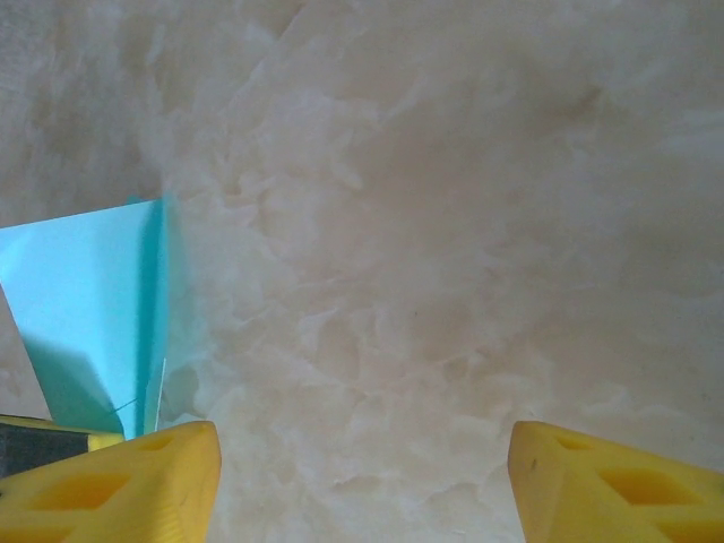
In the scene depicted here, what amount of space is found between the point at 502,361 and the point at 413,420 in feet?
0.128

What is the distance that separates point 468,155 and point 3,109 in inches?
17.55

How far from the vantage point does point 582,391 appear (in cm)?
12.9

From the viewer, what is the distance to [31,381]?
12.84 inches

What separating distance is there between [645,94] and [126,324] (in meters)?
0.235

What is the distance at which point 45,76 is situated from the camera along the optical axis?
0.350 meters

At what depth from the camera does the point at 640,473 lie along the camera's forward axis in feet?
0.230

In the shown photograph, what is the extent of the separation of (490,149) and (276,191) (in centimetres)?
9.8

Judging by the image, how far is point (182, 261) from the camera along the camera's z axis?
0.236 m

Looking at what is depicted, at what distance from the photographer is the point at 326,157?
0.615 feet

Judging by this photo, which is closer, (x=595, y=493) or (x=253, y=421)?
(x=595, y=493)

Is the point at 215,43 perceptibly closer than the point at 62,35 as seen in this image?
Yes

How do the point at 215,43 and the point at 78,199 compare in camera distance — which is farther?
the point at 78,199

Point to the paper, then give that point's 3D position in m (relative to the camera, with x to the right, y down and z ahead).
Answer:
(89, 307), at (-0.129, 0.015, 0.209)

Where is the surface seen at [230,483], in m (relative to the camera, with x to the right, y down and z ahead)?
(-0.061, 0.096, 0.205)

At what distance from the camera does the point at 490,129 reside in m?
0.150

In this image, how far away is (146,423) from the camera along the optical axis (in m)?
0.222

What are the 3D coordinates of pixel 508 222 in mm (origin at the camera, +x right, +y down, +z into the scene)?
(47, -17, 144)
